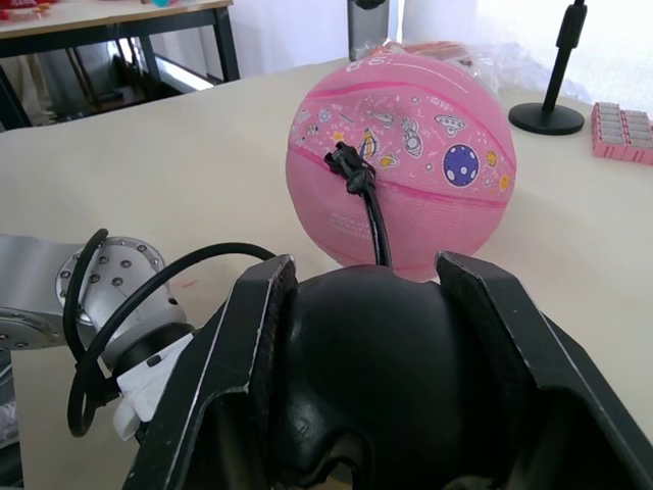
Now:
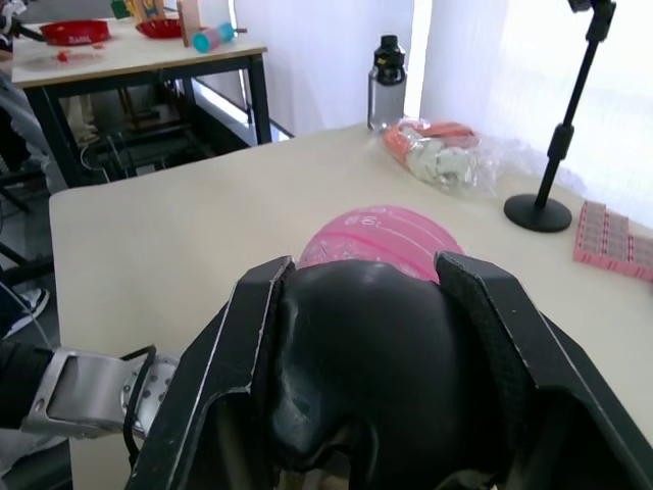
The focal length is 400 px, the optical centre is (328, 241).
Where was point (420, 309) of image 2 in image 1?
on the gripper
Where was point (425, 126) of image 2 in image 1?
[413, 44]
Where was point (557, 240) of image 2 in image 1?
[572, 140]
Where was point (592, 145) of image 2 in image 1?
[596, 49]
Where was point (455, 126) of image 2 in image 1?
[445, 43]
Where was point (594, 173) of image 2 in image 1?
[599, 80]
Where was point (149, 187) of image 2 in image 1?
[107, 126]
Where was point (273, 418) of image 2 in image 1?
on the gripper
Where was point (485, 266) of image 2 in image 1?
on the gripper
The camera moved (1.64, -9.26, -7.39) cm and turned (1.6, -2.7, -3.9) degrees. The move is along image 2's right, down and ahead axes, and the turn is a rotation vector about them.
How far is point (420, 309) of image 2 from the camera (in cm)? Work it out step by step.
Same point in image 1: it moves with the camera, so can't triangulate
Depth ≈ 7.1 cm
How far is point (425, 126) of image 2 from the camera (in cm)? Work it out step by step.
Same point in image 1: (413, 44)
Lens distortion: small
Without the rotation = (413, 44) rotated by (-1.6, 2.7, 3.9) degrees = (445, 62)
Parallax in y = 62 − 126 = -64 px
Pixels from centre = 62 − 241 = -179 px
Depth = (focal length × move down − pixels from centre × move ahead) ÷ parallax = (400 × (-9.26) − (-179) × (-7.39)) ÷ (-64) = (-3704 − 1322.81) ÷ (-64) = -5026.81 ÷ (-64) = 78.5 cm
